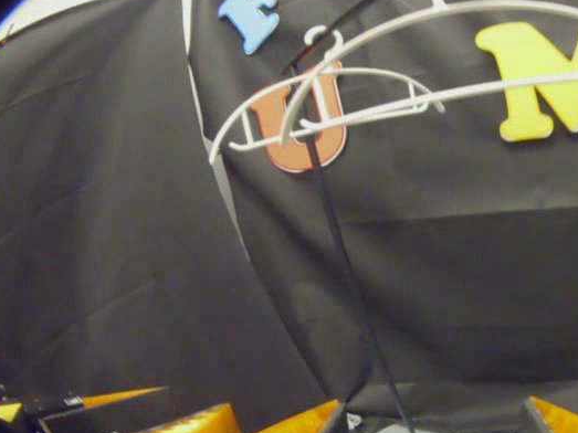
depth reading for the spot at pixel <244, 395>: 38.6in
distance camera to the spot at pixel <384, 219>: 30.7in
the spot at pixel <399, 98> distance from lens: 27.2in
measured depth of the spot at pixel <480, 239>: 25.8in
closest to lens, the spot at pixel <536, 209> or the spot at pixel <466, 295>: the spot at pixel <536, 209>
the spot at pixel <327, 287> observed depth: 39.5in
